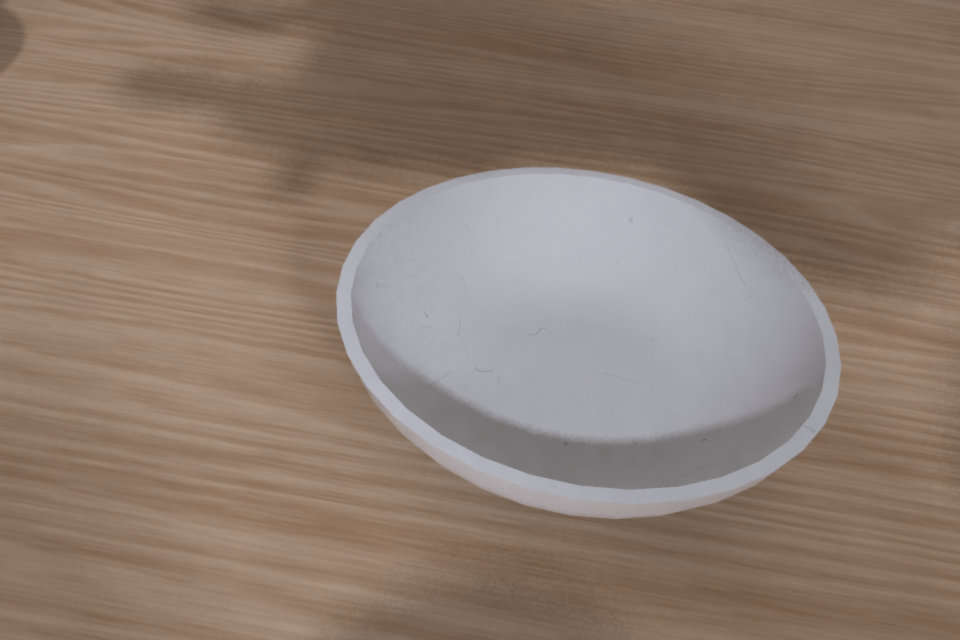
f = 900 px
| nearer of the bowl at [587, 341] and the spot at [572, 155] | the bowl at [587, 341] |
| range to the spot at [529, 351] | 21.2 cm |
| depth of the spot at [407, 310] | 20.8 cm |
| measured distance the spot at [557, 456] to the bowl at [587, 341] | 3.8 cm |
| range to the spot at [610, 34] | 36.4 cm |
